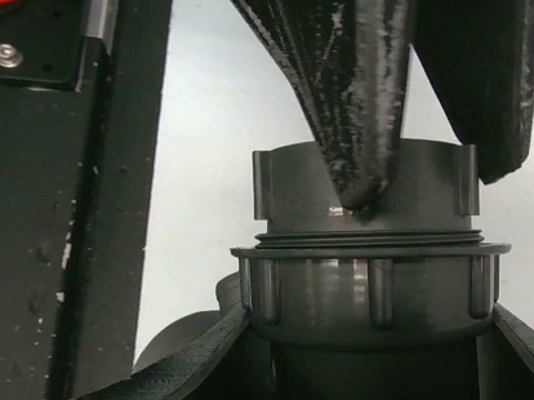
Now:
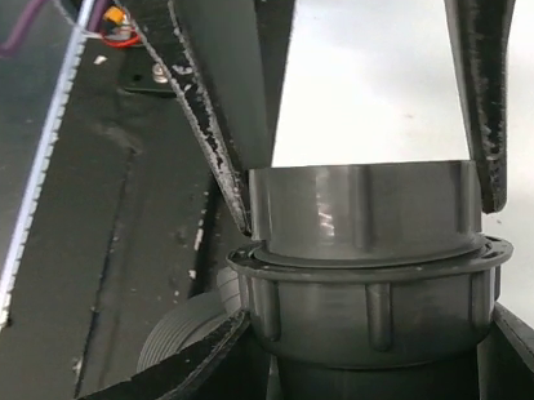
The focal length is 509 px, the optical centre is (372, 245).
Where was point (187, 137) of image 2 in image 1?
[45, 135]
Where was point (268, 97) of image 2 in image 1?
[146, 91]
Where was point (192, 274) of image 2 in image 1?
[60, 296]
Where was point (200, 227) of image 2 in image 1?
[68, 241]
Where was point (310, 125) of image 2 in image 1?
[196, 125]
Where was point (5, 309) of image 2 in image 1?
out of view
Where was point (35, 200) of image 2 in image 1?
out of view
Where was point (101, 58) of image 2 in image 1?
out of view
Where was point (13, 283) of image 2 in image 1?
out of view
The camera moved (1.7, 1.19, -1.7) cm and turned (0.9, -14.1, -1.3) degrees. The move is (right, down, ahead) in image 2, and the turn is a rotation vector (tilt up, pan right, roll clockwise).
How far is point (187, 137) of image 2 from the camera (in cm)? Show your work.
In image 1: (45, 135)
Lens distortion: small
Without the rotation = (45, 135) rotated by (-0.9, 14.1, 1.3) degrees = (203, 150)
Shift in x = 203 - 187 = 16 px
Pixels from centre = 203 - 372 = -169 px
Depth = (focal length * move right - pixels from centre * move ahead) / shift = (509 * 1.7 - (-169) * (-1.7)) / 16 = (865.3 - 287.3) / 16 = 578 / 16 = 36.1 cm
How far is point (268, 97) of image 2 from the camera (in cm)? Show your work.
In image 1: (146, 91)
Lens distortion: small
Without the rotation = (146, 91) rotated by (-0.9, 14.1, 1.3) degrees = (287, 107)
Shift in x = 287 - 268 = 19 px
Pixels from centre = 287 - 372 = -85 px
Depth = (focal length * move right - pixels from centre * move ahead) / shift = (509 * 1.7 - (-85) * (-1.7)) / 19 = (865.3 - 144.5) / 19 = 720.8 / 19 = 37.9 cm
